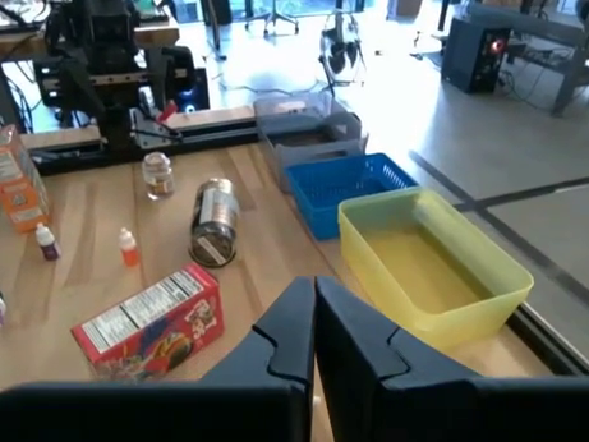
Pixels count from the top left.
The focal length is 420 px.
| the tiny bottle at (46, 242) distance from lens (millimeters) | 494 |
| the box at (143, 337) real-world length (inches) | 5 |
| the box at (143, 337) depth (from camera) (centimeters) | 34 |
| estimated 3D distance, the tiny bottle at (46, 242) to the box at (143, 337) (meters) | 0.24 |
